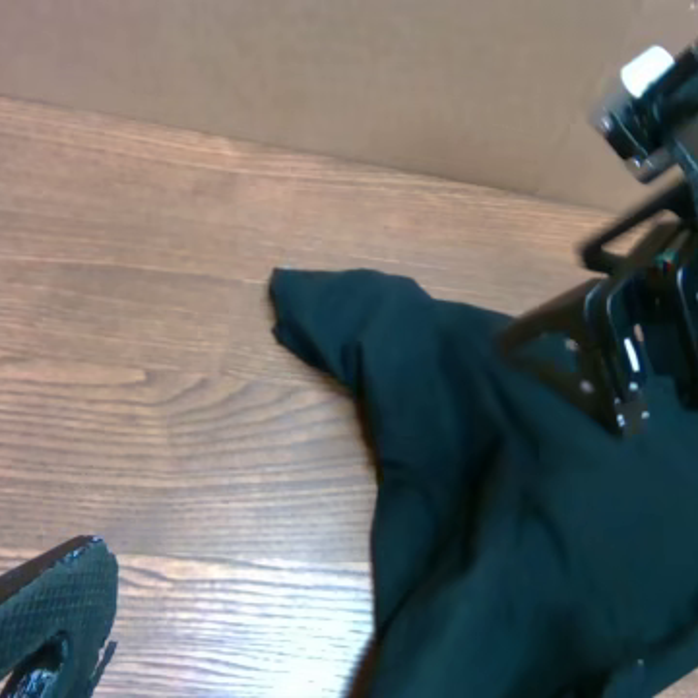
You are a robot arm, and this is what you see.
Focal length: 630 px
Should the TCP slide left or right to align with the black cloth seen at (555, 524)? I'm going with right.
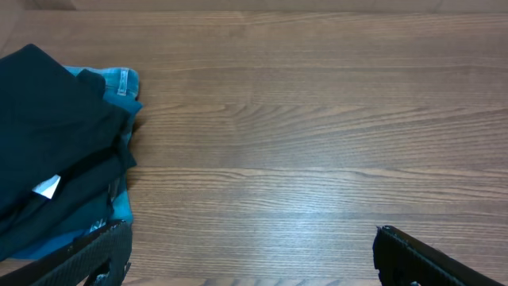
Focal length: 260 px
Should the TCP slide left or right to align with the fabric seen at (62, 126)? I'm going with left.
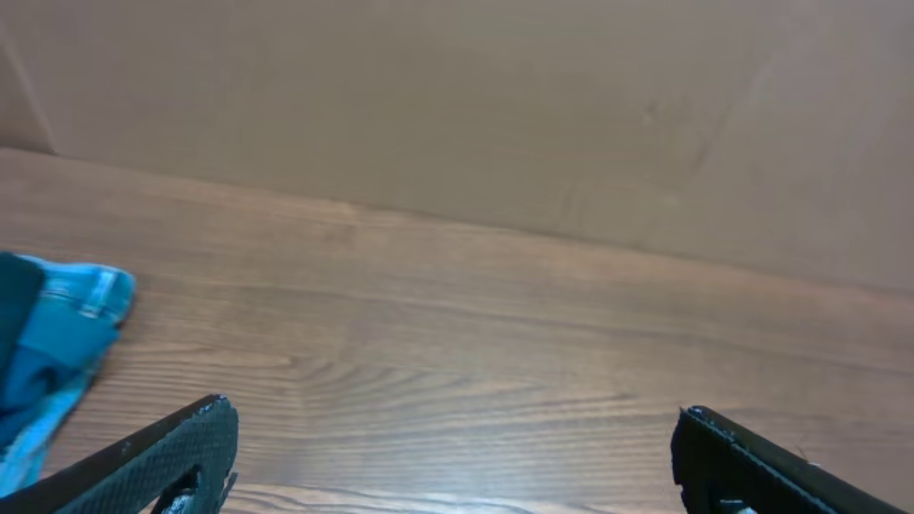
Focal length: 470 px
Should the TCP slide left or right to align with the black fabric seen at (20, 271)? I'm going with left.
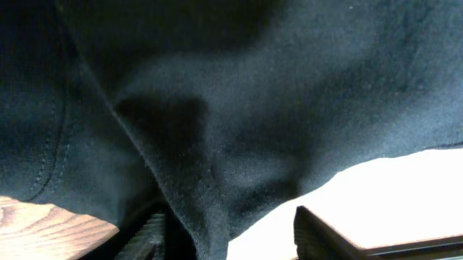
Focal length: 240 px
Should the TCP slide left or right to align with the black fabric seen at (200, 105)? I'm going with left.
